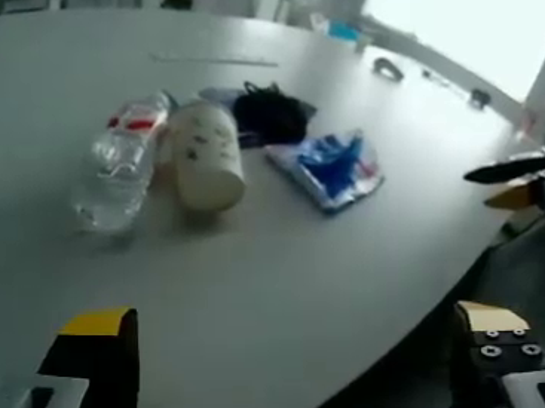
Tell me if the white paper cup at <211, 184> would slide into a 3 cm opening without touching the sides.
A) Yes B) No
B
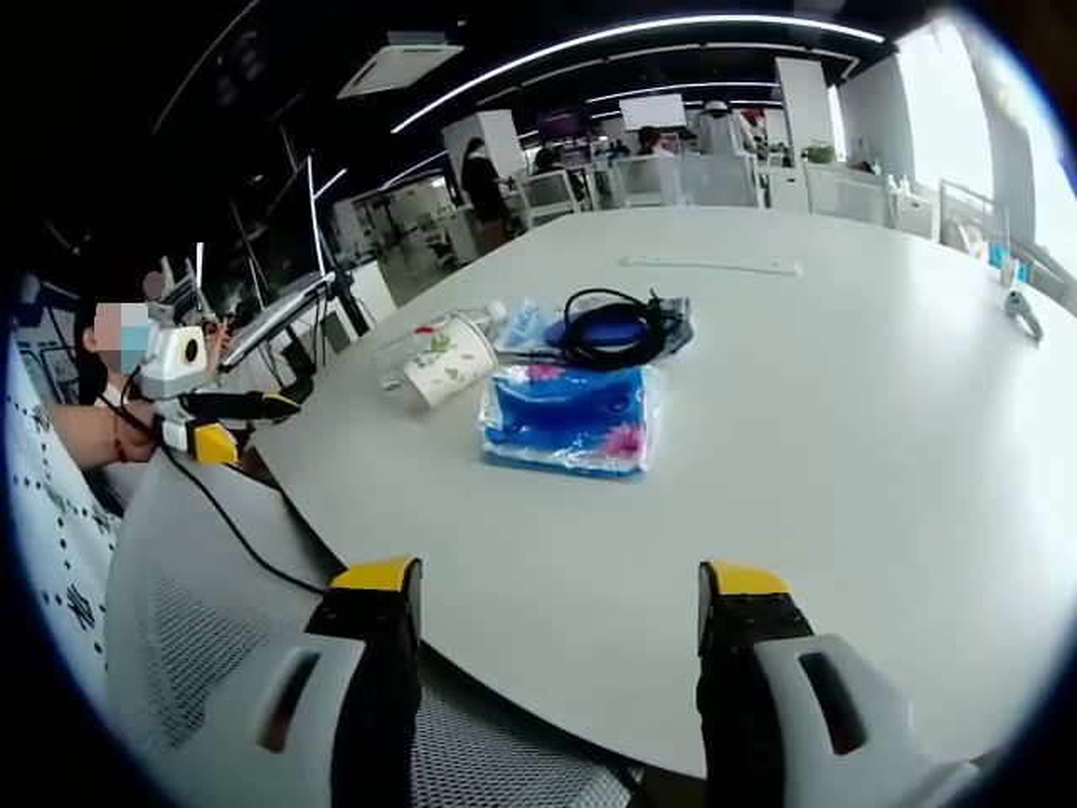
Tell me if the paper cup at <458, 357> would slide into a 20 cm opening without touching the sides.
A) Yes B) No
A
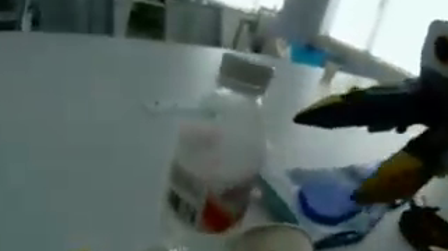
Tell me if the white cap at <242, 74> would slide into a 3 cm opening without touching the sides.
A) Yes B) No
A
